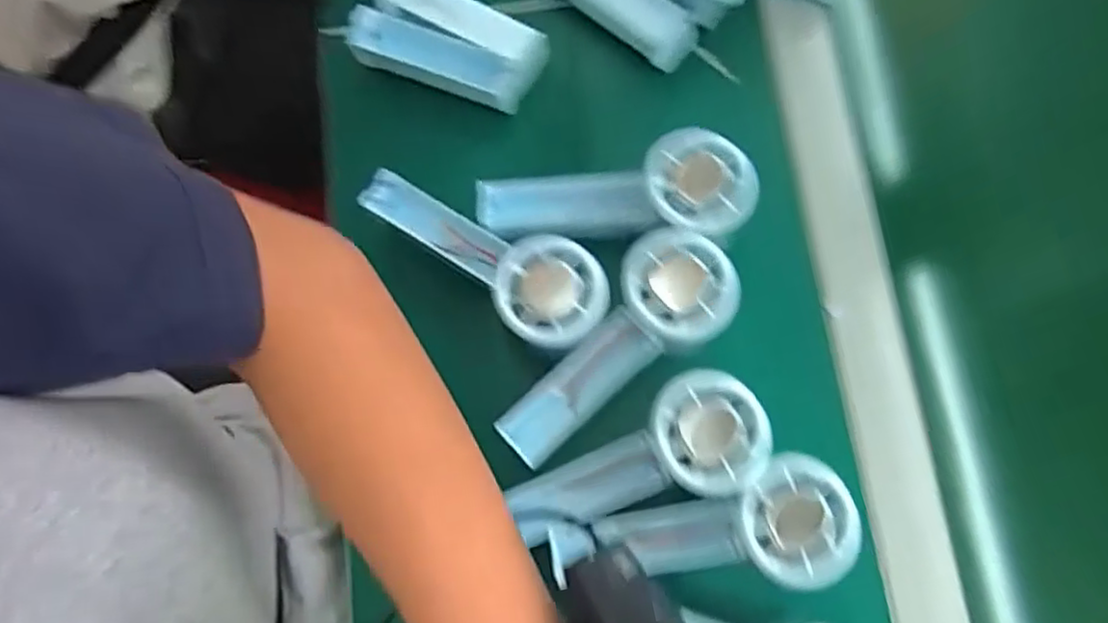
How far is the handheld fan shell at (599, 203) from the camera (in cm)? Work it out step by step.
Endpoints: (476, 181), (759, 183)
Real span ~ 16.1 cm
Span in the image = sqrt((759 - 476)**2 + (183 - 181)**2) = 283 px
Focal length ~ 680 px
Distance from the camera = focal length * real span / span in the image = 680 * 16.1 / 283 = 38.7 cm
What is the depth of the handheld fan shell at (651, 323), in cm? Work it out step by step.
Endpoints: (513, 450), (718, 246)
Real span ~ 15.8 cm
Span in the image = sqrt((718 - 513)**2 + (450 - 246)**2) = 289 px
Distance from the camera = focal length * real span / span in the image = 680 * 15.8 / 289 = 37.2 cm
